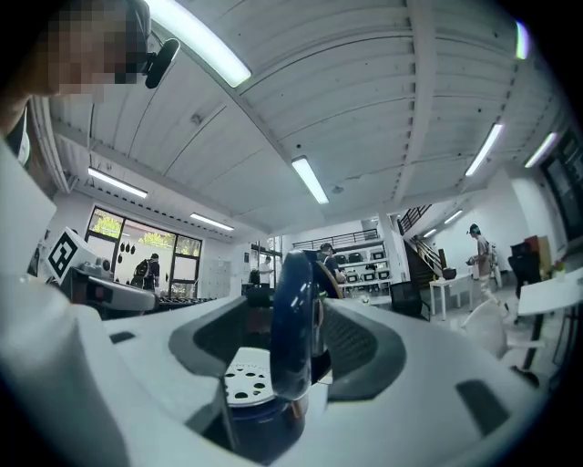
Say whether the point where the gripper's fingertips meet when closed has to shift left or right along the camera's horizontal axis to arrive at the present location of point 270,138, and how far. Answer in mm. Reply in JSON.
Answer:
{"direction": "left", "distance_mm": 159}

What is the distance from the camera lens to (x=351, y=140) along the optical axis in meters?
1.527

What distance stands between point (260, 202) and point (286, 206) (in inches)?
23.09

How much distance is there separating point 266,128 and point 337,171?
4.365 feet

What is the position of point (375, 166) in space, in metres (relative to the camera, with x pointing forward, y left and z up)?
(1.921, -1.512, 1.092)

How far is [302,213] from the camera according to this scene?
3.440 meters

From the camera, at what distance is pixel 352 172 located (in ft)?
6.903

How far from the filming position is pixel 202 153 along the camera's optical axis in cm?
158.5

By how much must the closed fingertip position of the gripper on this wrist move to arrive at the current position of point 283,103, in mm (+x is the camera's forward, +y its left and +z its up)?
(1008, 4, 1380)

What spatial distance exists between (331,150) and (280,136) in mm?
726

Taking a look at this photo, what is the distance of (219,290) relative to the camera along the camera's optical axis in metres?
4.077

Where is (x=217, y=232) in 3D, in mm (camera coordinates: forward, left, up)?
(4506, 2347, -2)

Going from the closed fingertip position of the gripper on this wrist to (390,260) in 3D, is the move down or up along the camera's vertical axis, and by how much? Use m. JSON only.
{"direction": "down", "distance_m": 0.537}

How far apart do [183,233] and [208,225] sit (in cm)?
81.3

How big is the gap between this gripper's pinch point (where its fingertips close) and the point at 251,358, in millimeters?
330

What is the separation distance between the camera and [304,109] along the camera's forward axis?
1183 millimetres

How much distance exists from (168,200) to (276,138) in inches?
102.81

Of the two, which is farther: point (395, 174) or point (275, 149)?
point (395, 174)

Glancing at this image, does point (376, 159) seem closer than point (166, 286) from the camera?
Yes

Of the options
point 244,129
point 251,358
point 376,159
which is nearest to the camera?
point 251,358

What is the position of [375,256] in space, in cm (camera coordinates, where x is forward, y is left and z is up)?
(252.5, -188.1, -51.1)

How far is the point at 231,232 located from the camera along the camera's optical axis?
4.503 m

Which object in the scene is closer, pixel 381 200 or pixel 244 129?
pixel 244 129

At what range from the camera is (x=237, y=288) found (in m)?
4.719

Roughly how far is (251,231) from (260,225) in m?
0.572

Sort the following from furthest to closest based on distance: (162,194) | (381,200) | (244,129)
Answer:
(381,200), (162,194), (244,129)

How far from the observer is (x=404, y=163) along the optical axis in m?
1.770
